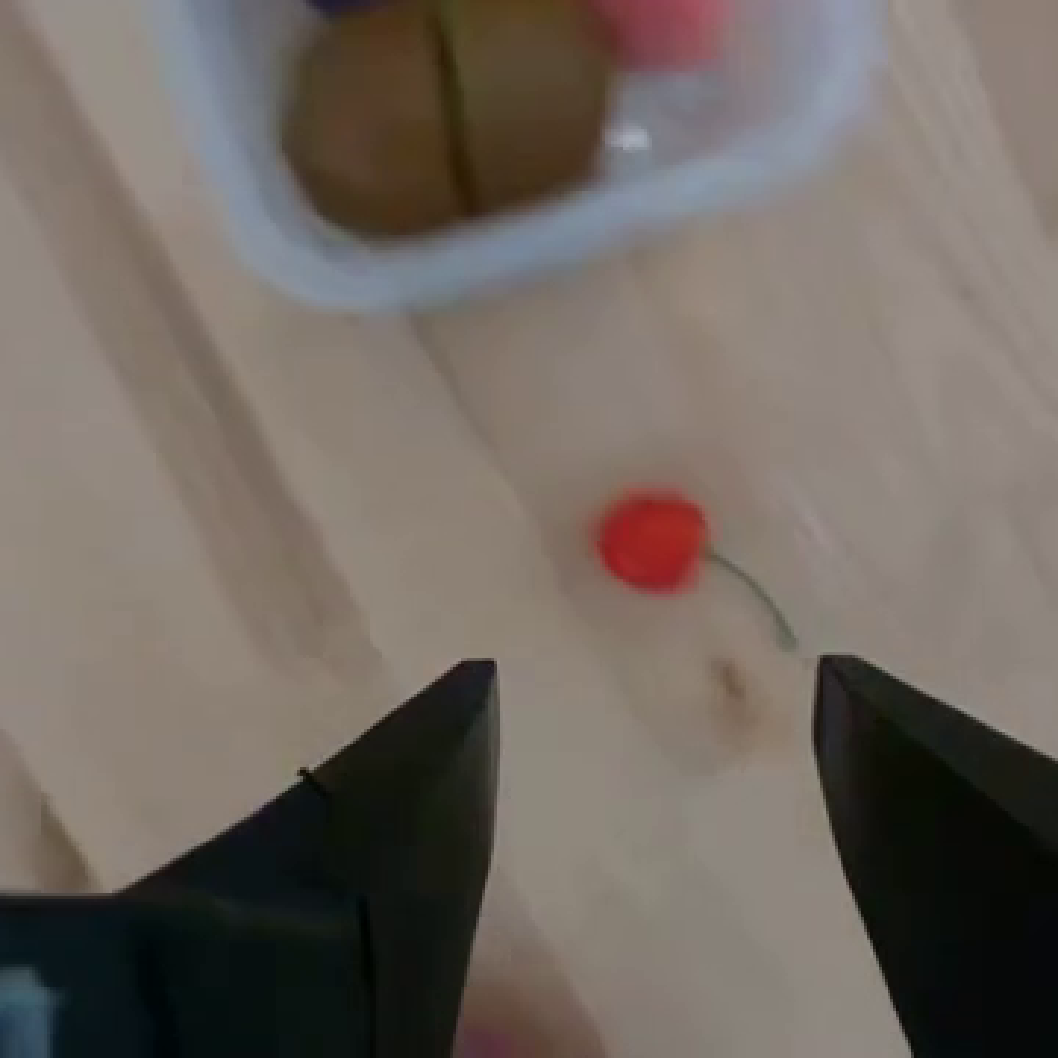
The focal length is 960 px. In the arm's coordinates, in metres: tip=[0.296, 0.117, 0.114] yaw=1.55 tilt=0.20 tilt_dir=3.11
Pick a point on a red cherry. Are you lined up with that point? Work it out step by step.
Red cherry: pixel (650, 542)
Going straight down, the gripper lands at: (607, 535)
Offset right in the image ≈ 0.010 m
Offset up in the image ≈ -0.001 m
Image right, in the arm's axes = (cos(yaw), sin(yaw)) = (cos(1.55), sin(1.55)) = (0.021, 1.000)
Image up, in the arm's axes = (-sin(yaw), cos(yaw)) = (-1.000, 0.021)
Move = offset right · image right + offset up · image up = 0.010 · (0.021, 1.000) + (-0.001) · (-1.000, 0.021) = (0.001, 0.010) m
Target = tip + move = (0.296, 0.117) + (0.001, 0.010) = (0.297, 0.127) m
Distance to move = √(0.001² + 0.010²) = 0.010 m
Lined up (within 0.02 m)? 0.010 < 0.02, so yes
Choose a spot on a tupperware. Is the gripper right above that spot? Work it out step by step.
Tupperware: pixel (501, 230)
Going straight down, the gripper lands at: (607, 535)
Offset right in the image ≈ -0.021 m
Offset up in the image ≈ 0.063 m
Image right, in the arm's axes = (cos(yaw), sin(yaw)) = (cos(1.55), sin(1.55)) = (0.021, 1.000)
Image up, in the arm's axes = (-sin(yaw), cos(yaw)) = (-1.000, 0.021)
Move = offset right · image right + offset up · image up = -0.021 · (0.021, 1.000) + 0.063 · (-1.000, 0.021) = (-0.063, -0.020) m
Target = tip + move = (0.296, 0.117) + (-0.063, -0.020) = (0.233, 0.097) m
Distance to move = √((-0.063)² + (-0.020)²) = 0.066 m
Lined up (within 0.02 m)? 0.066 ≥ 0.02, so no
